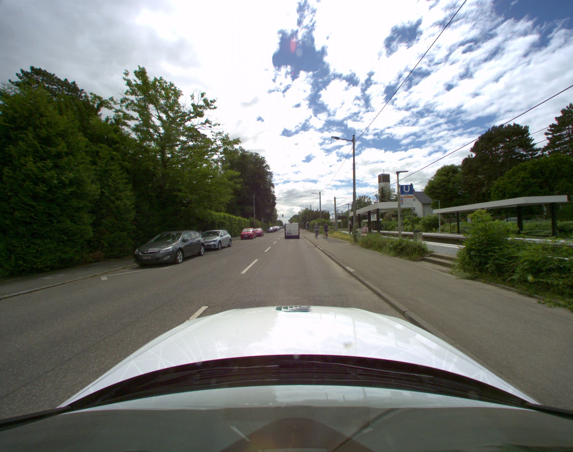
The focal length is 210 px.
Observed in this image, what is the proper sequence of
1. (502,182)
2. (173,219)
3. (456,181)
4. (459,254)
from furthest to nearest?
(456,181)
(502,182)
(173,219)
(459,254)

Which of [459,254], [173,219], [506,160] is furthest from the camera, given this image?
[506,160]

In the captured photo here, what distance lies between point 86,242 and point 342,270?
11485mm

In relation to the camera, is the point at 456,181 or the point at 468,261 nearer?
the point at 468,261

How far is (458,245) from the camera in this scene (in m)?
6.05

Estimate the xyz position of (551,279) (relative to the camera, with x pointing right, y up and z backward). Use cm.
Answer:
(481, -100, -395)

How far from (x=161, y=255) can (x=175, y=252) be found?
21.0 inches

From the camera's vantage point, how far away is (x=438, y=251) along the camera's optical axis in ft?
29.2

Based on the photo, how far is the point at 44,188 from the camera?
7.62 metres

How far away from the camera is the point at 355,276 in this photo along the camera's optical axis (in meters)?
6.34

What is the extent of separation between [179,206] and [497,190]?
38709mm

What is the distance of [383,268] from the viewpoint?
729cm

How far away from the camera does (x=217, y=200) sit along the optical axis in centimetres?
1852

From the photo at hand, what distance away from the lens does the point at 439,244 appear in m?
11.7

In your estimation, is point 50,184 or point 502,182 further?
point 502,182

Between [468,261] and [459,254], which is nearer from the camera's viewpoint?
[468,261]

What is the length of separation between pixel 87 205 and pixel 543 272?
1513 cm

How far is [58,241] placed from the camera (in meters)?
8.38

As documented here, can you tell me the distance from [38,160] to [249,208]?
51705mm

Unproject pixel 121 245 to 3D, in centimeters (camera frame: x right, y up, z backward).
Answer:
(-917, -115, -1167)

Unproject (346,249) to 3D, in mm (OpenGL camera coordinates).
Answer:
(3536, -1504, -13469)

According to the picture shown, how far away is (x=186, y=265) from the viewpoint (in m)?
9.25

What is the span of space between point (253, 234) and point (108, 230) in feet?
58.0
